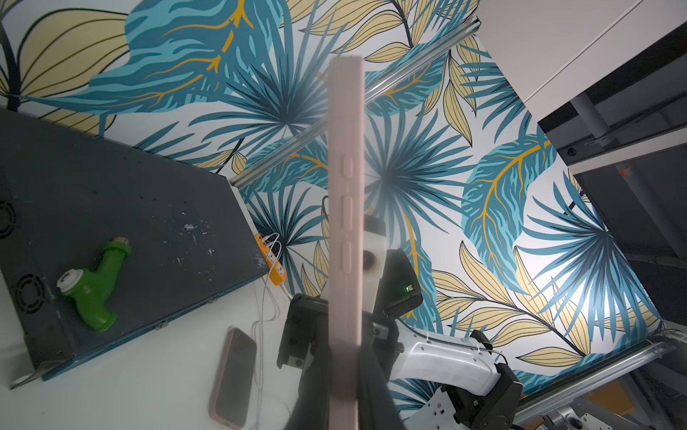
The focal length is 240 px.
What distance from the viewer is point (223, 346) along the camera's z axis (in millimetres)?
452

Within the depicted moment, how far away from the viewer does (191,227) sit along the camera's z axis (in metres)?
0.467

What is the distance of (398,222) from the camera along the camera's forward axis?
78.8cm

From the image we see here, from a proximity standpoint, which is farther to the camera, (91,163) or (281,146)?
(281,146)

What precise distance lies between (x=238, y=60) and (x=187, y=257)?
0.359 meters

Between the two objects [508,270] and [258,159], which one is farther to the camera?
[258,159]

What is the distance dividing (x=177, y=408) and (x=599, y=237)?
1.049 meters

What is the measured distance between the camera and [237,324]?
51.8 centimetres

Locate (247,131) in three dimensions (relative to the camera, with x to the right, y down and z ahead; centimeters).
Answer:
(-26.5, -21.4, 66.9)

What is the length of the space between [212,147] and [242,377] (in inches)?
20.49

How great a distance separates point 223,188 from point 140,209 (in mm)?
275

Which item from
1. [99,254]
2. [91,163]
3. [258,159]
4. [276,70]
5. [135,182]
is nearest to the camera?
[99,254]

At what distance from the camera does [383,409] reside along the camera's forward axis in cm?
6.1

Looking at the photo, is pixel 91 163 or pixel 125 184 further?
pixel 125 184

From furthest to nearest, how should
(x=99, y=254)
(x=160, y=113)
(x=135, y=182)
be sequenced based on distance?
(x=160, y=113) → (x=135, y=182) → (x=99, y=254)

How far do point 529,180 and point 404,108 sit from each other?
0.435 metres

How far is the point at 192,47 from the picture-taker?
1.307ft

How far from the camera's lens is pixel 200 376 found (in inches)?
15.09

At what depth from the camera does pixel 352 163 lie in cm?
7.4

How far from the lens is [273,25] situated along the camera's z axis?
0.444 metres

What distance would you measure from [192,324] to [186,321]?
1.2 centimetres

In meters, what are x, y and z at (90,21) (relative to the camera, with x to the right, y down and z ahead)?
(-0.319, -0.227, 0.303)

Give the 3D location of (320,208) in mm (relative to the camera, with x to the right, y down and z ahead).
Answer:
(-79, -17, 831)
